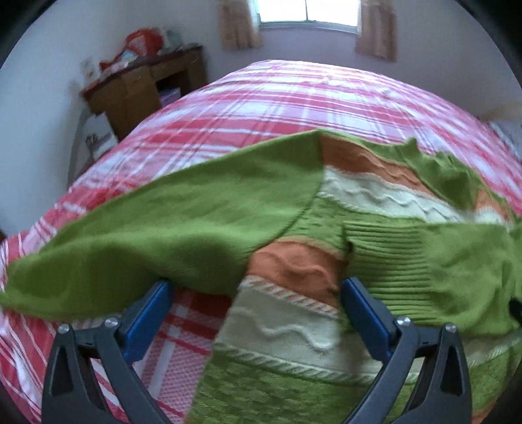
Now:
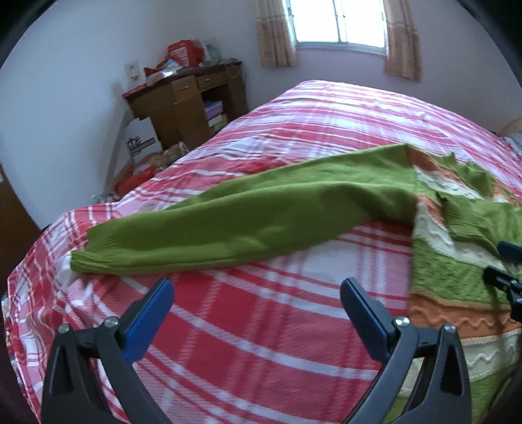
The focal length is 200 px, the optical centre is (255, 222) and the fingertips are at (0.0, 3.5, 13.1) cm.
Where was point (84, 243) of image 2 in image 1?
[7, 277]
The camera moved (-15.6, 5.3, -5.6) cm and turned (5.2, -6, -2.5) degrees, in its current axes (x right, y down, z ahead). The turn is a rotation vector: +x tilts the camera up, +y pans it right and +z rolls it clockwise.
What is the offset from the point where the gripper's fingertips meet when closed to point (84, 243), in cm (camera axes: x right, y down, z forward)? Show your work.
In image 1: (7, 277)
Lens distortion: too large to triangulate
Estimated depth ≈ 19.3 cm
Right of the camera ≈ -22.9 cm
Down from the camera ≈ 2.8 cm
Offset = (right, down, depth) − fingertips = (-22.9, 2.8, 19.3) − (0.0, 3.5, 13.1) = (-22.9, -0.7, 6.2) cm
Between the fingers? no
